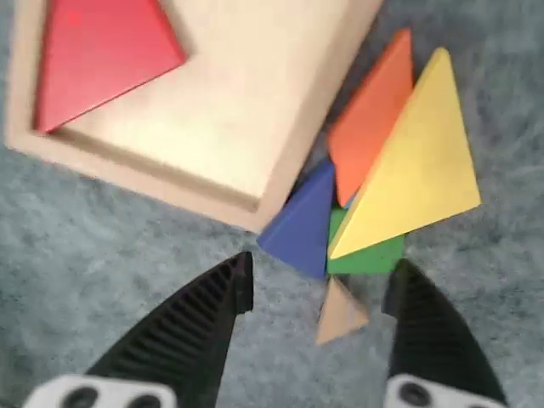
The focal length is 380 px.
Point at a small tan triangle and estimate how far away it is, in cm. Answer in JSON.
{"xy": [340, 310], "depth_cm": 19.9}
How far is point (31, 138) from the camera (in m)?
0.160
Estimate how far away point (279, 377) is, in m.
0.234
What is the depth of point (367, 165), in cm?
16.3
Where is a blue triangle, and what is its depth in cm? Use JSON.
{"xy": [302, 224], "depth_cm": 16.9}
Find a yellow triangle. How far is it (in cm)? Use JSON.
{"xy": [416, 170], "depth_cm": 15.6}
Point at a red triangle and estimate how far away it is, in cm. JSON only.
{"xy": [103, 51], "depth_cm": 14.4}
